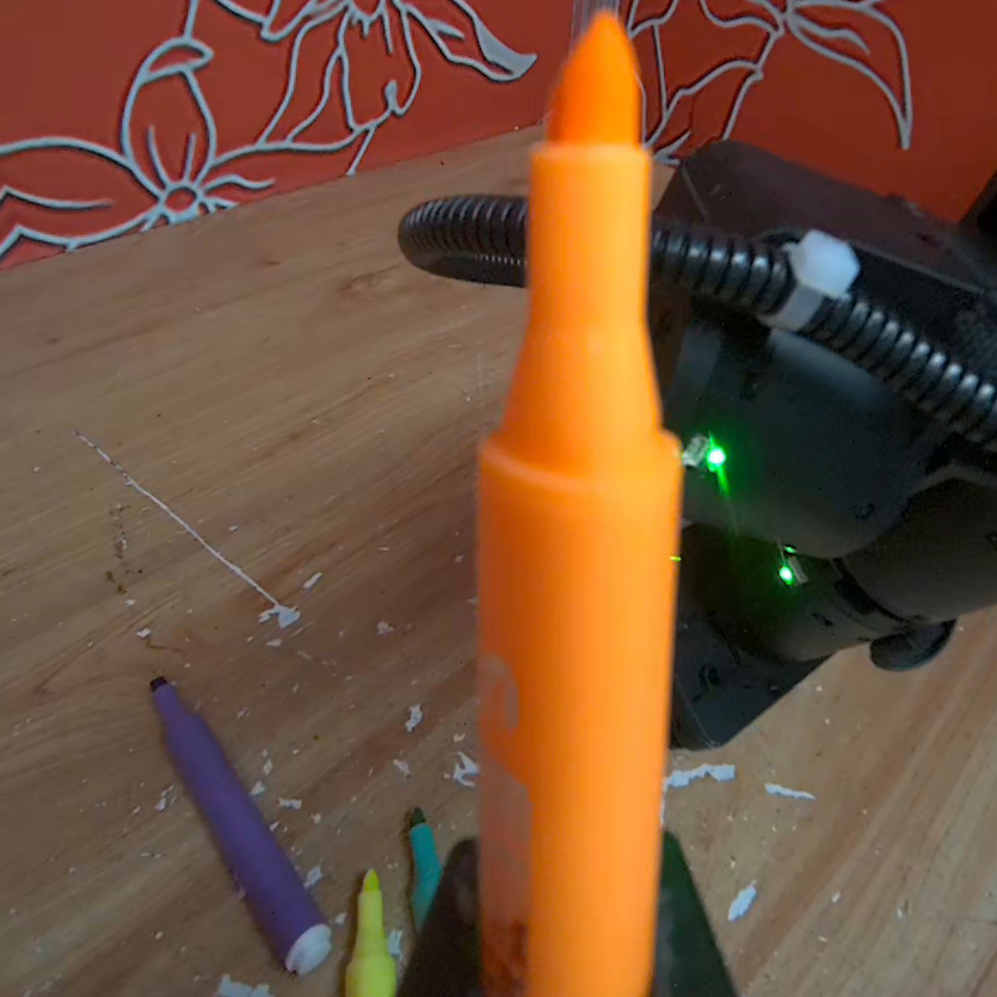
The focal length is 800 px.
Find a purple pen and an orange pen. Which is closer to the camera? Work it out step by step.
Purple pen: pixel (285, 914), depth ≈ 25.6 cm
Orange pen: pixel (580, 456), depth ≈ 5.9 cm
Compare the depths: 5.9 < 25.6
Answer: orange pen
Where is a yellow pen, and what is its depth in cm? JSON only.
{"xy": [374, 968], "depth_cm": 24.9}
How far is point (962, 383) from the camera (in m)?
0.13
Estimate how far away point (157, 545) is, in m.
0.38
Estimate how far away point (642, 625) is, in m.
0.06
